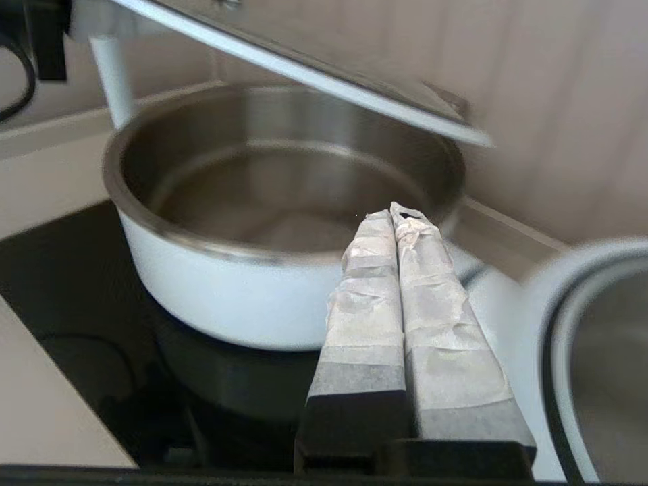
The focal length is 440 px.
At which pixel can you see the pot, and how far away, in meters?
(208, 283), 0.324 meters

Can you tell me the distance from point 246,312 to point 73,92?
1.691 ft

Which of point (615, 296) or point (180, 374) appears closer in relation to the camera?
point (615, 296)

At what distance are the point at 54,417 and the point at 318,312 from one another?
0.652ft

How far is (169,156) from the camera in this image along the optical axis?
1.594ft

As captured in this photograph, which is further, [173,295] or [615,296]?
[173,295]

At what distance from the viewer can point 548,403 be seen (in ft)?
0.644

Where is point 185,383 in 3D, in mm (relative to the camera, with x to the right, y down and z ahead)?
(-106, 108, 343)

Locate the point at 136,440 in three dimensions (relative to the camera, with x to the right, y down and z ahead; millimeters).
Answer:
(-128, 136, 308)

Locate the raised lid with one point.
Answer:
(303, 61)

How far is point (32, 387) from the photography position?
0.338 meters

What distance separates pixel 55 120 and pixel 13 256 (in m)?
0.258

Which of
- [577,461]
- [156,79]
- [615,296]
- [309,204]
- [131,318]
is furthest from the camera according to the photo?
[156,79]

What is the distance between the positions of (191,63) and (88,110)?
184mm

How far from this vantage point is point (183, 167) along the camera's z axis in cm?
50.5

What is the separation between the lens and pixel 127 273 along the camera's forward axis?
434 mm

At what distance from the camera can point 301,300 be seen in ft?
1.054

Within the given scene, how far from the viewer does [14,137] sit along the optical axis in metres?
0.586

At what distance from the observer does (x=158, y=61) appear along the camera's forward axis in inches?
28.30
